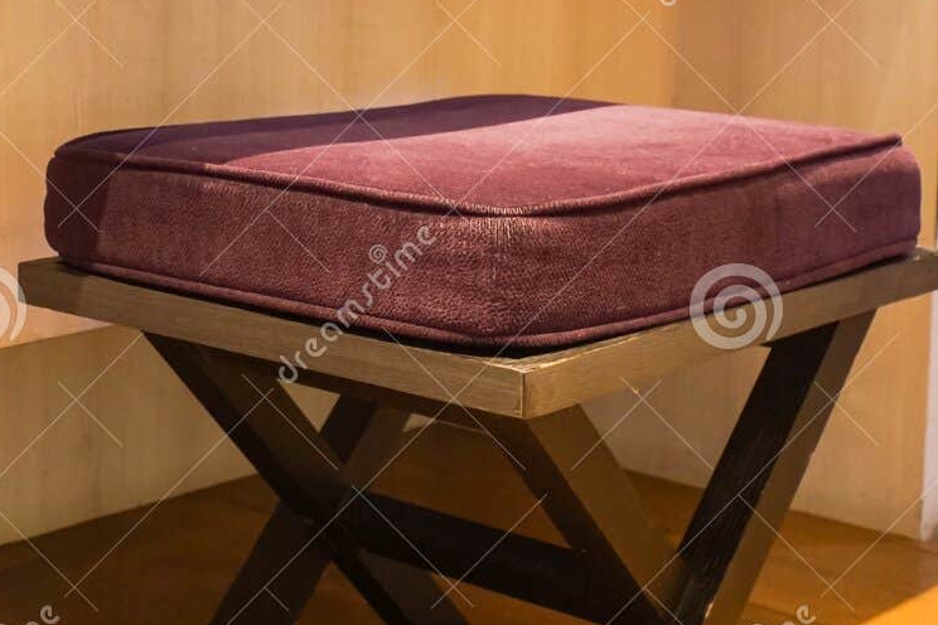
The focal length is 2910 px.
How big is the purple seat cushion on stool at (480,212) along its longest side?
1.9 feet
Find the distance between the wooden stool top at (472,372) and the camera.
6.0 feet
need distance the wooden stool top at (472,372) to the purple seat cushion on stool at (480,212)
0.3 feet
